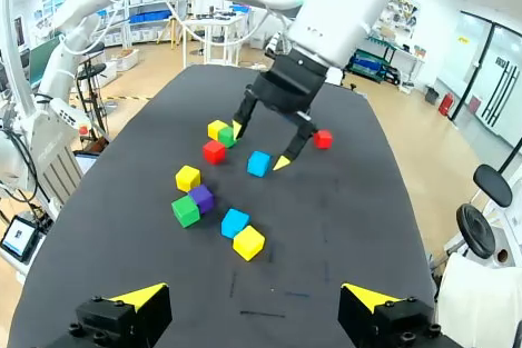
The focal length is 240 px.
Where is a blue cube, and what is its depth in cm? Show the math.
Location: (235, 221)
Opposite edges: (227, 237), (240, 211)
Apparent size = sqrt((240 - 227)^2 + (237 - 211)^2) = 29 px
Actual size: about 4.1 cm
Depth = focal length * actual size / apparent size = 240 * 4.1 / 29 = 33.9 cm
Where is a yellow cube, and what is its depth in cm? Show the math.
Location: (249, 241)
Opposite edges: (238, 252), (258, 233)
Apparent size = sqrt((258 - 238)^2 + (252 - 233)^2) = 28 px
Actual size: about 3.8 cm
Depth = focal length * actual size / apparent size = 240 * 3.8 / 28 = 32.6 cm
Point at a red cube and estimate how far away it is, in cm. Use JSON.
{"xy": [215, 151], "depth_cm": 41.0}
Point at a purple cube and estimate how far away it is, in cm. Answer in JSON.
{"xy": [203, 197], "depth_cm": 34.0}
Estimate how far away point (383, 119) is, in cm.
235.3
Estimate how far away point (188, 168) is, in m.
0.373
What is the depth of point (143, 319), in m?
0.074
